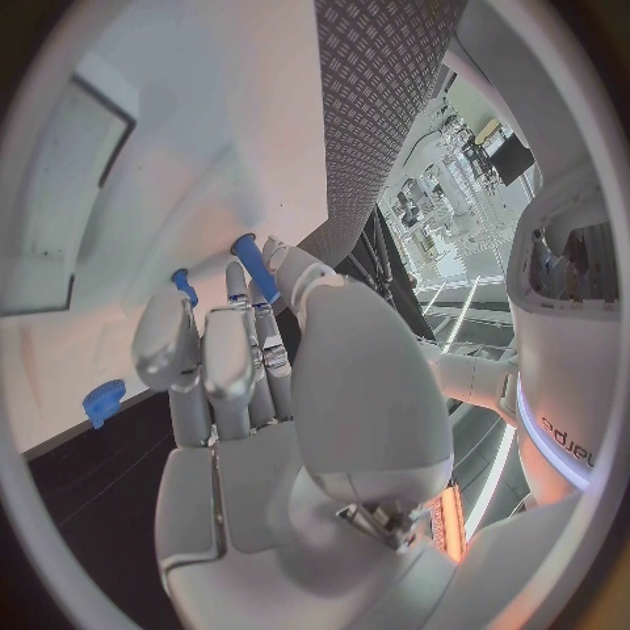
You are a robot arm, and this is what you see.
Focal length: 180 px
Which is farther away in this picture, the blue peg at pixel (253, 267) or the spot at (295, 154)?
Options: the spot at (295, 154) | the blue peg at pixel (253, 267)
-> the blue peg at pixel (253, 267)
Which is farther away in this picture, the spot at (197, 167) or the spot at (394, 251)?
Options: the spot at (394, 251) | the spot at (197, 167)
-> the spot at (394, 251)
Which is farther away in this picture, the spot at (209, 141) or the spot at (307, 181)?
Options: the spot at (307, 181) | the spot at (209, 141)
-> the spot at (307, 181)
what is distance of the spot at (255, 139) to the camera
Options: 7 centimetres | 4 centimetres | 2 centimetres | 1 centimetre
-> 7 centimetres
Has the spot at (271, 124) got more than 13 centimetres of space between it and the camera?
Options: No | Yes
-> No
